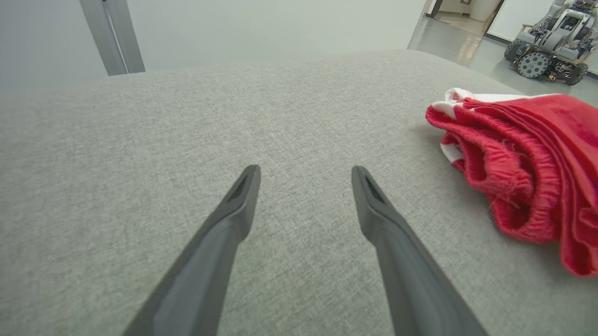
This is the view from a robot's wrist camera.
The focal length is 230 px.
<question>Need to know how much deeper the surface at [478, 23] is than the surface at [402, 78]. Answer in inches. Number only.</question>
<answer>118.1</answer>
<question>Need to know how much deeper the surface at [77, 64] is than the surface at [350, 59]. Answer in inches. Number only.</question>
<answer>2.3</answer>
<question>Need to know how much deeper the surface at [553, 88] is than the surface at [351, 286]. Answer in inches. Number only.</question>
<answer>69.5</answer>
